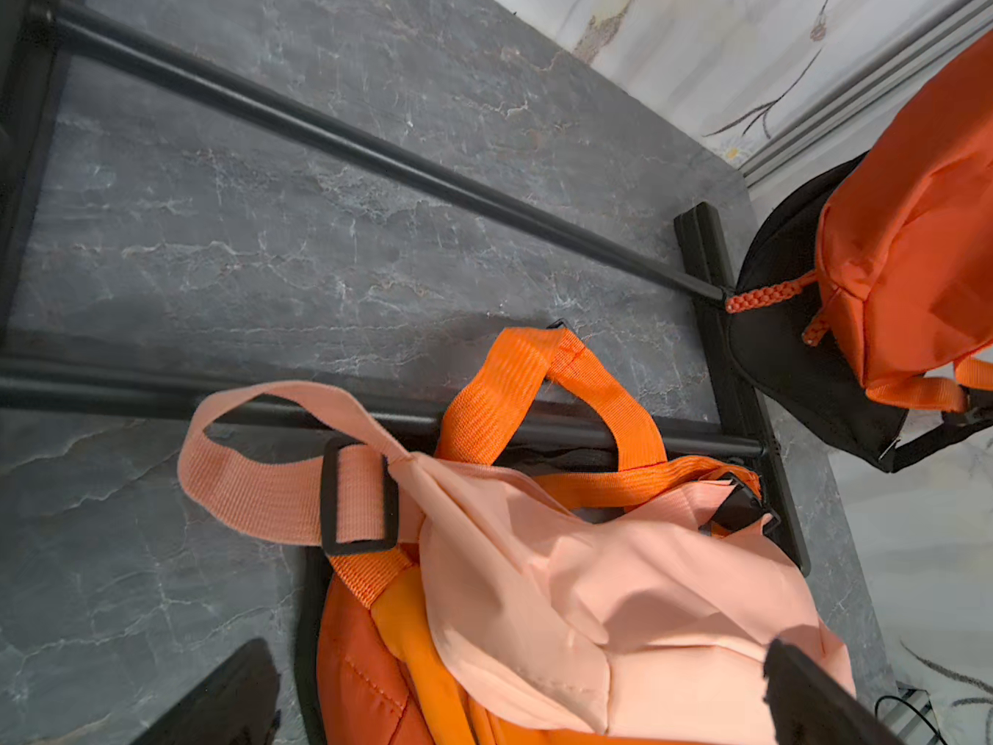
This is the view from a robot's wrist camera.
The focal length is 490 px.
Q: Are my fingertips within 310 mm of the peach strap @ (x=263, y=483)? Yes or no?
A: yes
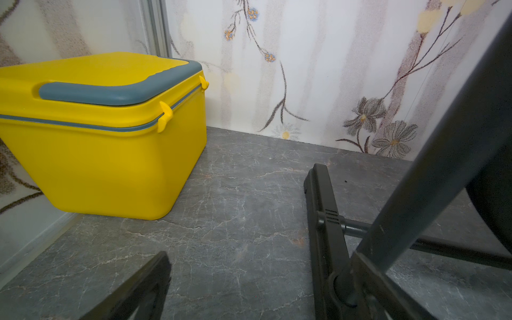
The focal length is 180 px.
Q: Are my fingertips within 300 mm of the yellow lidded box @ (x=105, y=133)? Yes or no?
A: yes
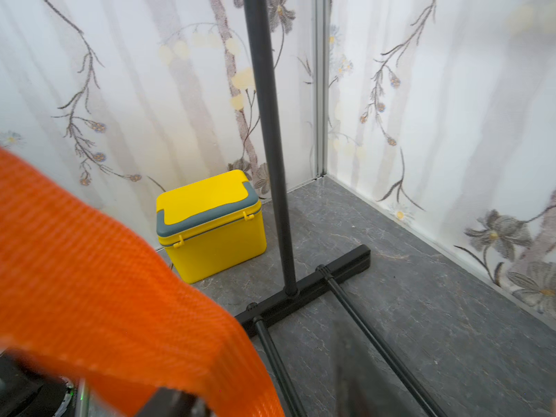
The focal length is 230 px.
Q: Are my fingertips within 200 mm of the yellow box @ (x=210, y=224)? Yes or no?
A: no
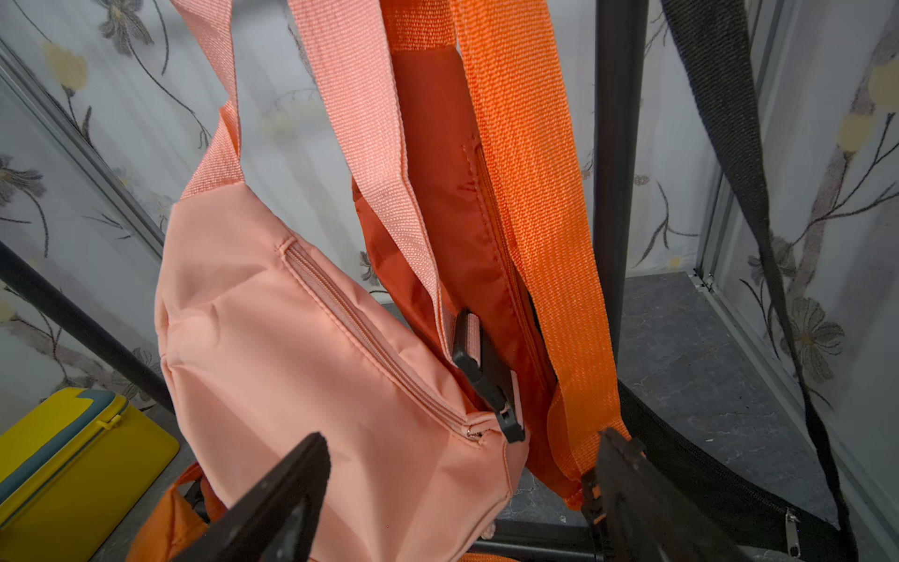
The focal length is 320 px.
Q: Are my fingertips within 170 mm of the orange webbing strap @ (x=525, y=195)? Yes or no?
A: yes
